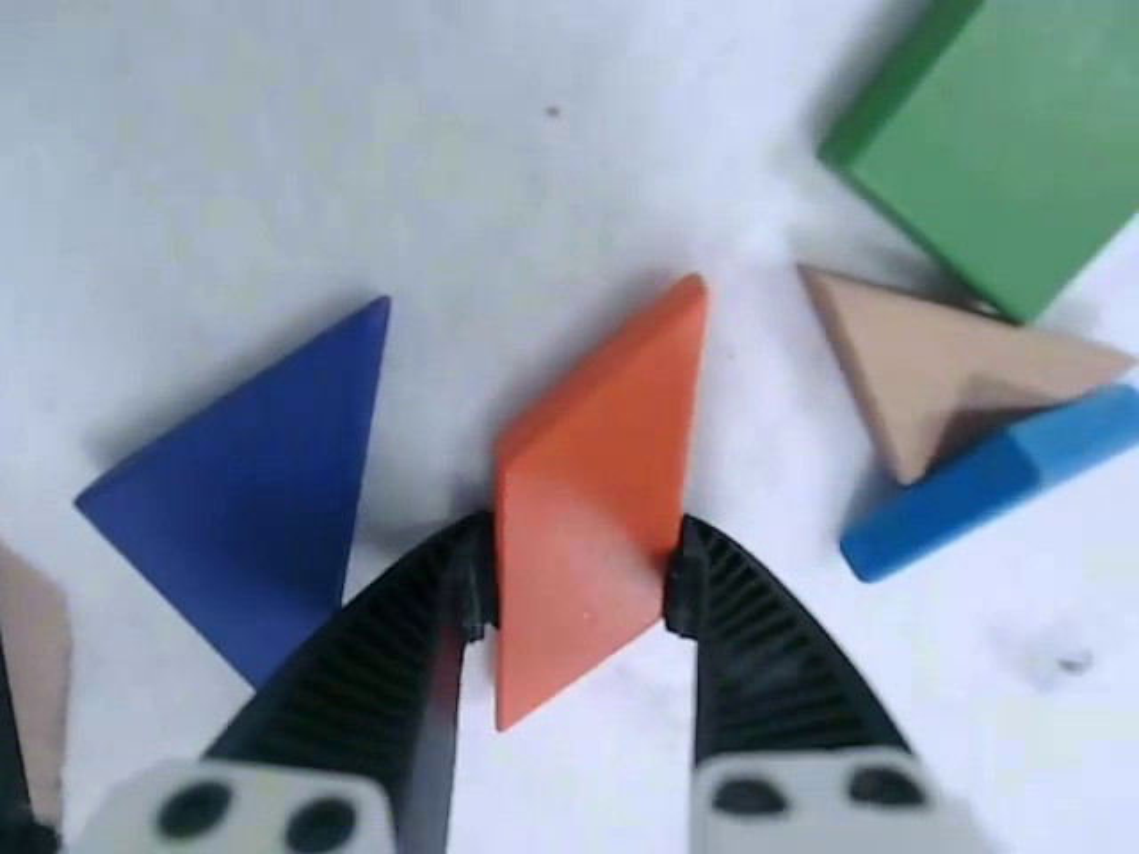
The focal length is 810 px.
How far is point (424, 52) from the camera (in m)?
0.10
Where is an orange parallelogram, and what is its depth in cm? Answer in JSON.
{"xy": [588, 516], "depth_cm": 12.9}
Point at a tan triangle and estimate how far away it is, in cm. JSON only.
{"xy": [926, 374], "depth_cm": 12.2}
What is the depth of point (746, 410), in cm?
13.1
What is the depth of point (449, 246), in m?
0.11
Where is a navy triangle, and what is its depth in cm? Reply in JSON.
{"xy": [251, 500], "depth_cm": 12.9}
